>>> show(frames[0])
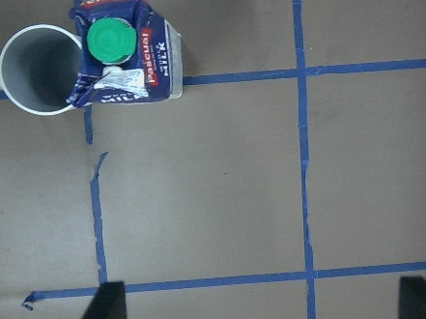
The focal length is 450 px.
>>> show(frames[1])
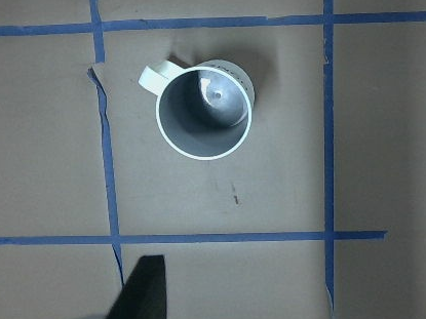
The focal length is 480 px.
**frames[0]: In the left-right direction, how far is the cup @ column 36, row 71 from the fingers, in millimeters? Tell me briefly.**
For the cup @ column 36, row 71: 214 millimeters left.

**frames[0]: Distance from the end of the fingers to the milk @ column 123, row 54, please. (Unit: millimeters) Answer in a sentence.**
It's 202 millimeters.

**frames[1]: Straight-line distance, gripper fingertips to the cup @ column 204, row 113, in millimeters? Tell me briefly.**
363 millimeters in a straight line.

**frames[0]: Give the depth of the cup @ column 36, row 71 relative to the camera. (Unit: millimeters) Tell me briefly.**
Close to 476 millimeters.

